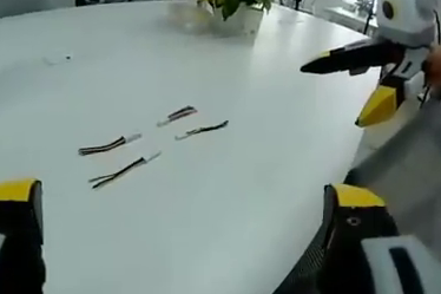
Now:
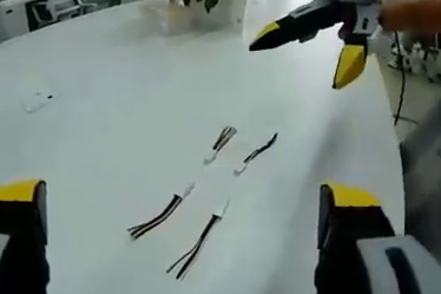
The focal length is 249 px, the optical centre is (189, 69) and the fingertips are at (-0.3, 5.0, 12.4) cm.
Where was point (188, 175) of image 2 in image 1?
[140, 128]
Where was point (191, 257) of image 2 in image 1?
[110, 179]
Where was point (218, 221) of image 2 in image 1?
[143, 163]
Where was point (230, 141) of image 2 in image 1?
[187, 116]
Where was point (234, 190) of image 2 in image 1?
[168, 148]
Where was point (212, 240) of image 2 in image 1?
[133, 174]
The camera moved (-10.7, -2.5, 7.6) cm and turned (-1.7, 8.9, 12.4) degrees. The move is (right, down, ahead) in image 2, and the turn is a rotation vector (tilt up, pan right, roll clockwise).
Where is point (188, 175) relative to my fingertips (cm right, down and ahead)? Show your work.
Same point in image 1: (140, 128)
Lens distortion: small
Corrected for the turn = (140, 128) rotated by (1.7, -8.9, -12.4) degrees = (113, 136)
Disparity in x = 113 - 188 = -75 px
Pixels from centre = 113 - 189 = -76 px
Depth = (focal length × move right - pixels from centre × move ahead) / disparity = (249 × (-10.7) - (-76) × 7.6) / (-75) = (-2664.3 - (-577.6)) / (-75) = -2086.7 / (-75) = 27.8 cm
Right of the camera ≈ -0.1 cm
Down from the camera ≈ 12.6 cm
From the fingertips = (right, down, depth) - fingertips = (-0.1, 12.6, 27.8) - (-0.3, 5.0, 12.4) = (0.2, 7.6, 15.4) cm
Between the fingers? no
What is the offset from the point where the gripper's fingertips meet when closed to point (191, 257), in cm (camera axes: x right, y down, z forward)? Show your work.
Same point in image 1: (110, 179)
Lens distortion: too large to triangulate
Estimated depth ≈ 17.7 cm
Right of the camera ≈ 0.2 cm
Down from the camera ≈ 17.0 cm
From the fingertips = (right, down, depth) - fingertips = (0.2, 17.0, 17.7) - (-0.3, 5.0, 12.4) = (0.5, 12.0, 5.3) cm
Between the fingers? no
